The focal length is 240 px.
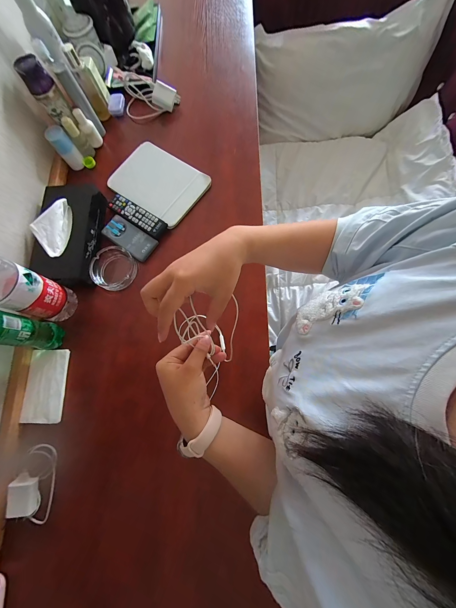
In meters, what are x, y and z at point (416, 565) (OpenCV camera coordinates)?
(0.099, 0.138, 0.120)

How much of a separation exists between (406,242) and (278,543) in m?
0.344

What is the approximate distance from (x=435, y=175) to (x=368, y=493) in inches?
41.86

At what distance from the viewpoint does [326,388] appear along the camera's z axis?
213mm

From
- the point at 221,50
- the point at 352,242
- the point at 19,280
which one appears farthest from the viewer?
the point at 221,50

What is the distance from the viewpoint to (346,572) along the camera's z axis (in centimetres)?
15.5

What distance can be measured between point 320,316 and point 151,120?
0.840 metres

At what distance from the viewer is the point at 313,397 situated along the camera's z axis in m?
0.218

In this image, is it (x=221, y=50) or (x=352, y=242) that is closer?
(x=352, y=242)

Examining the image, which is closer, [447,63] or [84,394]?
[84,394]

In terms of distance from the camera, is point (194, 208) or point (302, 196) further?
point (302, 196)

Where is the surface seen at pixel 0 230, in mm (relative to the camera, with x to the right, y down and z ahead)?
(-504, -159, 518)

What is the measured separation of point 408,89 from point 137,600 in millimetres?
1761

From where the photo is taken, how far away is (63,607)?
427 mm

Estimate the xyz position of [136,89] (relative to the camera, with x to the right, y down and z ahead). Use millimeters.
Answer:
(-274, -633, 726)

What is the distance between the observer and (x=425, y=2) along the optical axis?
0.874m

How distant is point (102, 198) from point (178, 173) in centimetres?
21.9

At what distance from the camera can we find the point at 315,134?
1.055 meters

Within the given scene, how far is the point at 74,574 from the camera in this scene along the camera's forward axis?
0.444m

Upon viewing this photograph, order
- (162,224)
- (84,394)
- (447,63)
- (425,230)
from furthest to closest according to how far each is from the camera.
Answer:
(447,63)
(162,224)
(84,394)
(425,230)

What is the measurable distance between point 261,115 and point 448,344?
47.19 inches

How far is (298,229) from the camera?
314mm

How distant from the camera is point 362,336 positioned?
0.212 metres
